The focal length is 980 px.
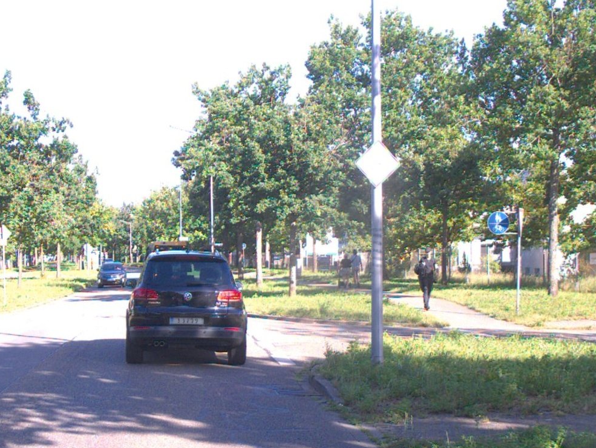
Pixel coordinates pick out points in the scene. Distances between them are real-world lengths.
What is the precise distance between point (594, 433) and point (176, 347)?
7.66 metres

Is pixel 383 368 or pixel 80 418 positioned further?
pixel 383 368

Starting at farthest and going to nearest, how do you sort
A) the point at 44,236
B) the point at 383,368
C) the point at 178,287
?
the point at 44,236 > the point at 178,287 > the point at 383,368

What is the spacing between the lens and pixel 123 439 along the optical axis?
27.7ft

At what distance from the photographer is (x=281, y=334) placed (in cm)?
2062

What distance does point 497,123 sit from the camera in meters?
30.7

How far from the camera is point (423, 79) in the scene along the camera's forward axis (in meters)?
53.6

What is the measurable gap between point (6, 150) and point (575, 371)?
35.6m

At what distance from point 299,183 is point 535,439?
27651 mm

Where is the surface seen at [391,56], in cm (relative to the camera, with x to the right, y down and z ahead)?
(522, -892, 5590)

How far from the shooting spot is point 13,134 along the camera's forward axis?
40695 millimetres

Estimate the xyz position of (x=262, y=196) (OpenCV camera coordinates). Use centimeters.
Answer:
(-128, -91, 3457)

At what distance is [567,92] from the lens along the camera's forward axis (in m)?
29.4

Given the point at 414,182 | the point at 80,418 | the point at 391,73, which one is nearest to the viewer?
the point at 80,418

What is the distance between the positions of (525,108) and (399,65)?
23.9 meters

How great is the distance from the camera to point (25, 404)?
1027cm

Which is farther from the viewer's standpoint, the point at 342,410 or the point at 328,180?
the point at 328,180

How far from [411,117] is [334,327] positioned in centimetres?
2987

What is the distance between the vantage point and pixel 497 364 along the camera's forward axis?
1256 cm

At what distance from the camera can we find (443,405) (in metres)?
10.0

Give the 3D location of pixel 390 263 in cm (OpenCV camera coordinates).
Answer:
(620, 253, 6667)

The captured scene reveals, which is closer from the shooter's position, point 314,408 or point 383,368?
point 314,408

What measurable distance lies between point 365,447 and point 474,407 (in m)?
1.83
